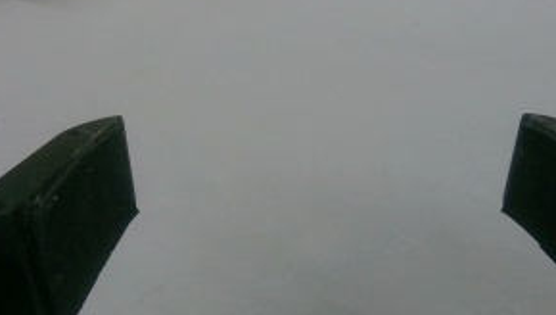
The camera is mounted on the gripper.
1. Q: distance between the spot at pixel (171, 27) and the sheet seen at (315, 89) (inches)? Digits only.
4.6
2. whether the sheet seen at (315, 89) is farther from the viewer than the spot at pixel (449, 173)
Yes
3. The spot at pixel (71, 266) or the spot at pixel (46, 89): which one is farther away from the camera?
spot at pixel (46, 89)
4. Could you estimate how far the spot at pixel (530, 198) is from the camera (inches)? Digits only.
3.4
